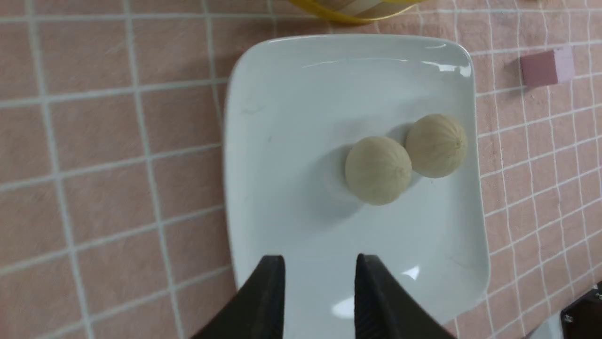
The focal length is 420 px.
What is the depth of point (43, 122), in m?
0.232
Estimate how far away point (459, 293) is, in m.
0.376
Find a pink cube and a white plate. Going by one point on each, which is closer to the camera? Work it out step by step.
Pink cube: at (548, 66), depth ~ 43.2 cm
White plate: at (327, 90), depth ~ 31.6 cm
Depths: 31.6 < 43.2
Answer: white plate
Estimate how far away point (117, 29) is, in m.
0.249
